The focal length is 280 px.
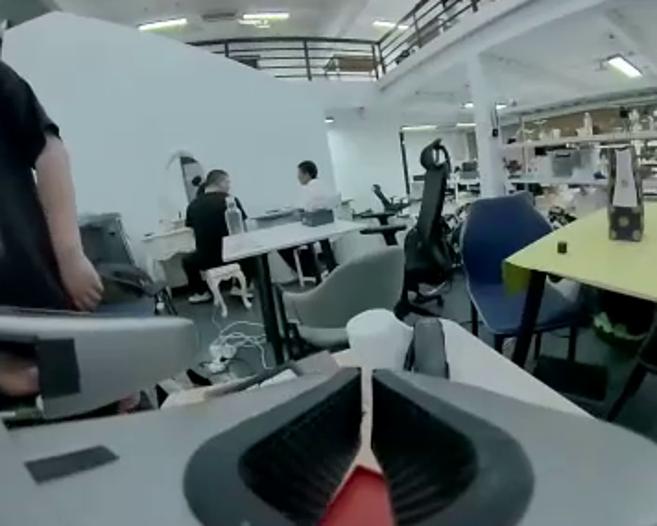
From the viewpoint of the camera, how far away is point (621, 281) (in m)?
0.385

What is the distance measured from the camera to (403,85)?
399.7cm

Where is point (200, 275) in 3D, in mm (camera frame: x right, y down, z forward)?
(-1201, 136, 2564)

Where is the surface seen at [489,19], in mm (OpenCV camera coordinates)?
(1717, -2682, 2048)

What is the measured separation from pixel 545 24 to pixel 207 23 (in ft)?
17.289

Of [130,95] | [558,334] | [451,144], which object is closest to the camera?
[558,334]

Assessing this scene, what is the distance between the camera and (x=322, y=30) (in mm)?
4109

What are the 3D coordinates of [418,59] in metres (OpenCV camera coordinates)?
(1.273, -3.039, 3.358)

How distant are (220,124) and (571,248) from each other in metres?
2.923

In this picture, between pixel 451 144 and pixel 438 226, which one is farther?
pixel 451 144

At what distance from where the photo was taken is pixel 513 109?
101.98 inches

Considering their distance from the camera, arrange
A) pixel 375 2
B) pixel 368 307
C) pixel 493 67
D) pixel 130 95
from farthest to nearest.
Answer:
pixel 375 2, pixel 493 67, pixel 130 95, pixel 368 307

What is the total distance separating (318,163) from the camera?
3143 mm

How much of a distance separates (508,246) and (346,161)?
15.075ft

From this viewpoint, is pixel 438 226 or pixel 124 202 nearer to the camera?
pixel 438 226

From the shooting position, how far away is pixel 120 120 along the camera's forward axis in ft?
6.626

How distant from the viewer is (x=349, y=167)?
524.5 centimetres

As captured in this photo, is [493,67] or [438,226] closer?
[438,226]

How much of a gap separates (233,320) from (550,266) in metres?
2.176

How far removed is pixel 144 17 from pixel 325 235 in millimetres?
6068

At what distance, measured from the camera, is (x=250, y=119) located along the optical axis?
265.3 centimetres

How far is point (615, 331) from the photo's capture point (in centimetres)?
93.1

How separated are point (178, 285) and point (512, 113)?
4.375 m
